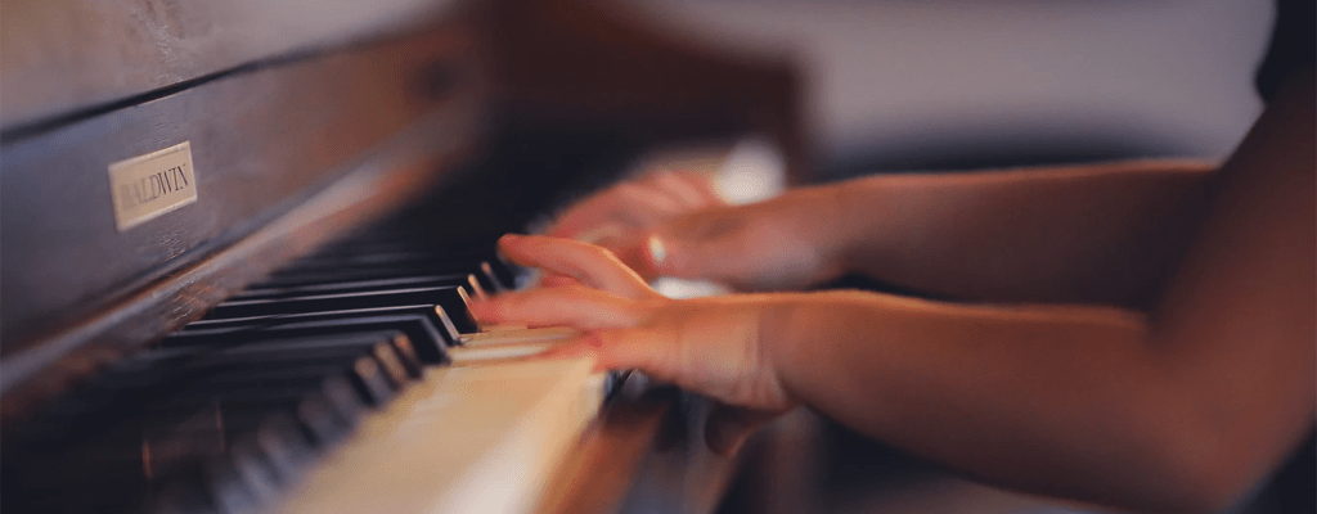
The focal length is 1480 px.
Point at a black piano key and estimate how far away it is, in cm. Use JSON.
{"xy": [335, 316], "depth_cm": 49.9}
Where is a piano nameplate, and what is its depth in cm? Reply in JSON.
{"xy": [152, 184], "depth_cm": 50.5}
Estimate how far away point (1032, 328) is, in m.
0.521
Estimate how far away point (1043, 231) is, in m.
0.722
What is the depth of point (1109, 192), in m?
0.708
